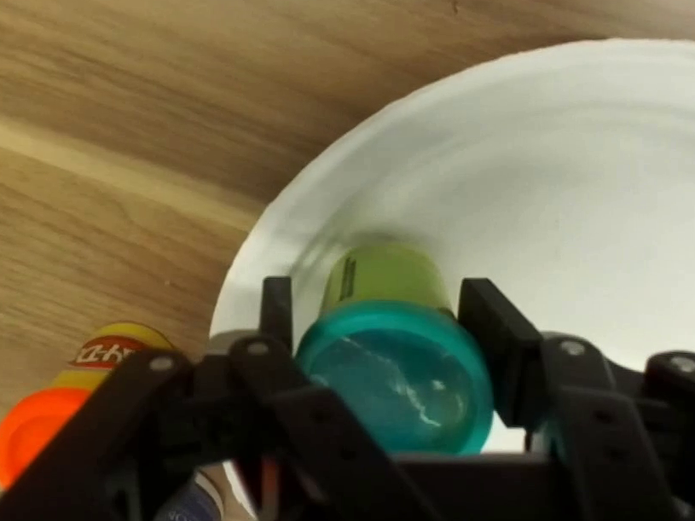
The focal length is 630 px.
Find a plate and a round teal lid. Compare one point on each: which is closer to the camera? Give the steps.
Plate: pixel (586, 169), depth ≈ 18.2 cm
Round teal lid: pixel (388, 350), depth ≈ 15.0 cm
Compare the depths: 15.0 < 18.2
Answer: round teal lid
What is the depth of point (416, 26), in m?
0.176
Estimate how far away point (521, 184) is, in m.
0.187
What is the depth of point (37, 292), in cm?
22.5
